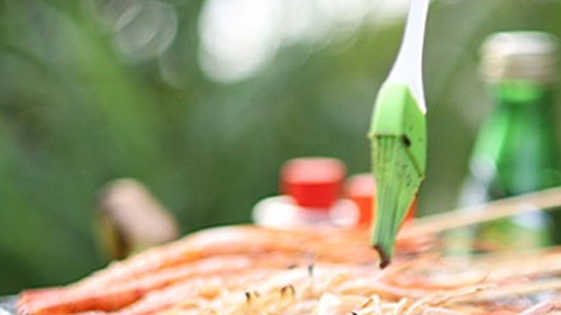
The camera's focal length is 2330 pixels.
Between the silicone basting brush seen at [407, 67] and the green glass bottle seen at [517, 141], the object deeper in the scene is the green glass bottle.
